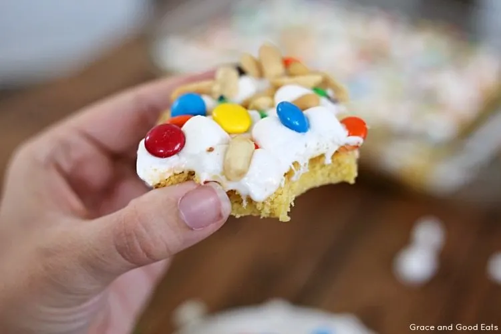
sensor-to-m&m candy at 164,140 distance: 28.3cm
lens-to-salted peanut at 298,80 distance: 31.9cm
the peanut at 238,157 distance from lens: 27.8cm
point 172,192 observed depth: 27.7cm
